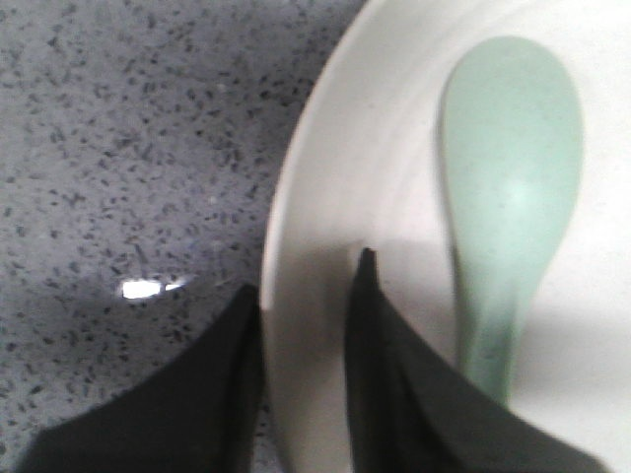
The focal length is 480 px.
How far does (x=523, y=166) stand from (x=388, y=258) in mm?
43

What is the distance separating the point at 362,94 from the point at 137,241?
7.1 centimetres

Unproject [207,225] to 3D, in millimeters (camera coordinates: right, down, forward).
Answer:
(-30, 3, 132)

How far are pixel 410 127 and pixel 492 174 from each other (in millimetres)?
25

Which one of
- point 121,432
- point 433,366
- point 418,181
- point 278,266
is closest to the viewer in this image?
point 121,432

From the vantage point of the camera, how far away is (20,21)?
5.02 inches

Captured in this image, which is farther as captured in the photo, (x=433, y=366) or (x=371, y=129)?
(x=371, y=129)

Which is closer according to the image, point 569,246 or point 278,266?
point 278,266

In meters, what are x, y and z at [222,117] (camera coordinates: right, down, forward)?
(-0.025, -0.026, 0.131)

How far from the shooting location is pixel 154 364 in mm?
132

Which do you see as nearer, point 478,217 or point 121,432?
point 121,432

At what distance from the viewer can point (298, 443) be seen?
0.12 meters

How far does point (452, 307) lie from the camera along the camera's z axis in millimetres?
138

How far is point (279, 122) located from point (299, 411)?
2.94 inches

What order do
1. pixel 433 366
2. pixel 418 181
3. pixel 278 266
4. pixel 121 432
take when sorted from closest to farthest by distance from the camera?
1. pixel 121 432
2. pixel 433 366
3. pixel 278 266
4. pixel 418 181

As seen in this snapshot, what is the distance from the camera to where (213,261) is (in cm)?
13.2

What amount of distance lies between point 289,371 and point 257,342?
14mm

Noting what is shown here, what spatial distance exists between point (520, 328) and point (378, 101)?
2.92 inches

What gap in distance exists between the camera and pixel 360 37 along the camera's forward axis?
11.3cm

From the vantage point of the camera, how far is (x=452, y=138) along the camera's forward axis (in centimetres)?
13.2

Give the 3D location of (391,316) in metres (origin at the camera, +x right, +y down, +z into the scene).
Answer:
(0.016, 0.021, 0.102)

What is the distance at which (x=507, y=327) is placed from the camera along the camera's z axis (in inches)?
5.28

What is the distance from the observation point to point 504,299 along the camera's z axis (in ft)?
0.44
